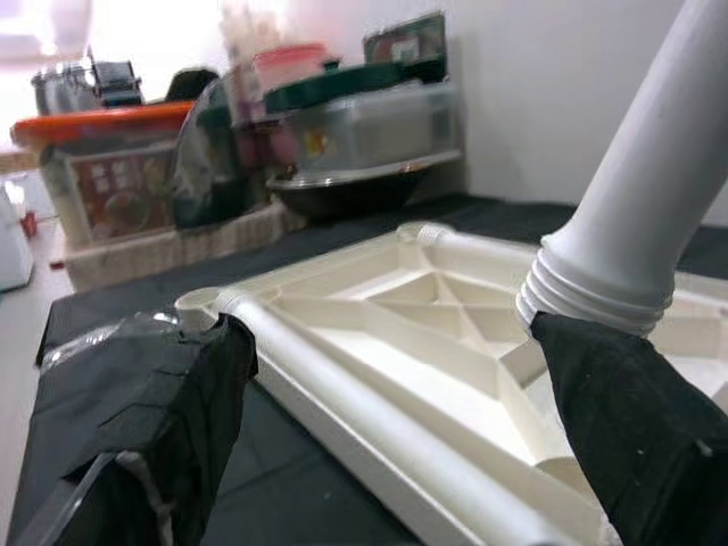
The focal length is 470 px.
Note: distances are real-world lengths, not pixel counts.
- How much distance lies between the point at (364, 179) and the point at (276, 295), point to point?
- 0.411 meters
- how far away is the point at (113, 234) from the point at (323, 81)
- 0.566 meters
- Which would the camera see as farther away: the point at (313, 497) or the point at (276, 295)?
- the point at (276, 295)
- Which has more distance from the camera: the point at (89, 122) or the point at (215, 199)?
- the point at (215, 199)
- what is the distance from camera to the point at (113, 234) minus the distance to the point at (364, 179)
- 0.148 meters
